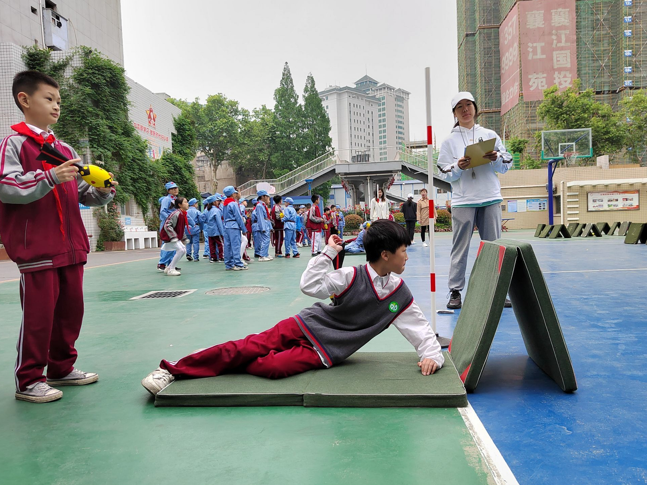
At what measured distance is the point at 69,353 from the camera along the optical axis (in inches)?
115

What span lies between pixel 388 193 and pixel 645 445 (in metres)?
37.7

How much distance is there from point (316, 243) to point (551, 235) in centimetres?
954

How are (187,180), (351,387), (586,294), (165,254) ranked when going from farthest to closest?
(187,180) > (165,254) > (586,294) > (351,387)

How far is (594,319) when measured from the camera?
4.11 metres

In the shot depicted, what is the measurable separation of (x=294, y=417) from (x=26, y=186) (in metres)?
1.77

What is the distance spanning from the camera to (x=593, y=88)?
4142cm

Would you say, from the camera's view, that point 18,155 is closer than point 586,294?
Yes

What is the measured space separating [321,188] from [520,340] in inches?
1897

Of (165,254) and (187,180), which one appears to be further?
(187,180)

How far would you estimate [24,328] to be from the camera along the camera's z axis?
8.53 ft

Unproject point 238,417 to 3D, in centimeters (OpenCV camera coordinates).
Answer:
(-41, 84, 228)

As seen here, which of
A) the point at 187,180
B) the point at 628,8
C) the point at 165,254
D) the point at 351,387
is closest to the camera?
the point at 351,387

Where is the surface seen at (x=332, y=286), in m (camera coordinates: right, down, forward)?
(0.05, 0.24, 2.58)

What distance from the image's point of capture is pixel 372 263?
2.64m

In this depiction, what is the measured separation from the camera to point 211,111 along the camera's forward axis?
53692 millimetres

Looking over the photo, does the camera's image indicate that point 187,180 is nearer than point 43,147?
No

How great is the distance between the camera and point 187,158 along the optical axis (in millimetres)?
28723

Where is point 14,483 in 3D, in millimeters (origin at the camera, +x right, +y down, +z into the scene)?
(-1113, 871, 1738)

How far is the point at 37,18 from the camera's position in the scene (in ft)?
66.1

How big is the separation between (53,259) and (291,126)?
171ft

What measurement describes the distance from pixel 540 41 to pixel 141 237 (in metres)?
36.5

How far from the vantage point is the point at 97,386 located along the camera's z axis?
2.84 meters
